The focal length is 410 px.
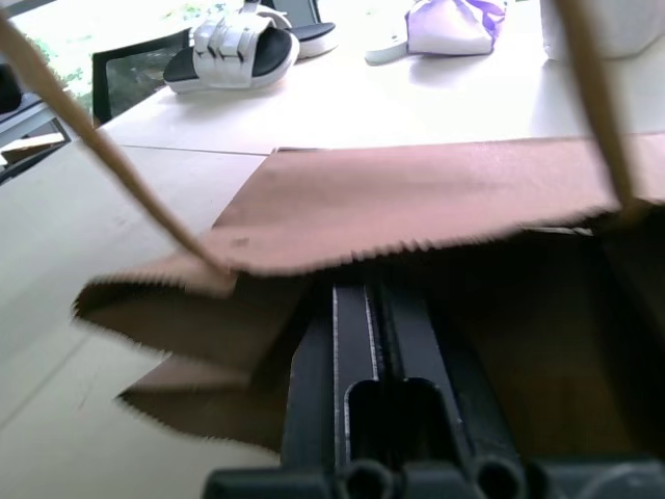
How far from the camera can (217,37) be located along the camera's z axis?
49.5 cm

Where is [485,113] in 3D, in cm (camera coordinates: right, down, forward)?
(11.7, -10.1, 30.2)

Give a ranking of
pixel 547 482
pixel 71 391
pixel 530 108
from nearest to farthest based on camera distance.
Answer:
pixel 547 482 < pixel 71 391 < pixel 530 108

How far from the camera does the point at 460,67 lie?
381mm

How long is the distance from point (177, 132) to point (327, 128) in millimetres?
205

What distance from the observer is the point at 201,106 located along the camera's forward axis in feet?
1.664

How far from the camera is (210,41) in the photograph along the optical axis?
1.642ft

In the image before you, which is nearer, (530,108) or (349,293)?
(349,293)

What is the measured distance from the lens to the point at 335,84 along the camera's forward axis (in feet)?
1.440

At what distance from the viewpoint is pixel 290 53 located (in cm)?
49.5

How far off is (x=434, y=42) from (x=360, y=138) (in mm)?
156

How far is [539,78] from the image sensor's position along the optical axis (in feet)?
1.054

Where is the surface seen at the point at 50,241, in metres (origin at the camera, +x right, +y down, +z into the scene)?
(-0.244, -0.007, 0.355)

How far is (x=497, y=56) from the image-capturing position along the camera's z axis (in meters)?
0.376

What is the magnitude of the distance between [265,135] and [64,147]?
34.2 cm

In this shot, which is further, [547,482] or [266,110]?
[266,110]

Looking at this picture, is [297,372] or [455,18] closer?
[297,372]

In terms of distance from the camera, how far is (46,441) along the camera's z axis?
19.2 centimetres

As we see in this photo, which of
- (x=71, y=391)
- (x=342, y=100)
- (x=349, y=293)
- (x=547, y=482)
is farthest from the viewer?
(x=342, y=100)

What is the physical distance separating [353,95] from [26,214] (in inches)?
14.17

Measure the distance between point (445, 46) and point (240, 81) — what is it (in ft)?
0.820

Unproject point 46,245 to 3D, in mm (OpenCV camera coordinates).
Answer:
(-246, -4, 352)

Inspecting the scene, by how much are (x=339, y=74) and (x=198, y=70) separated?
0.649 feet
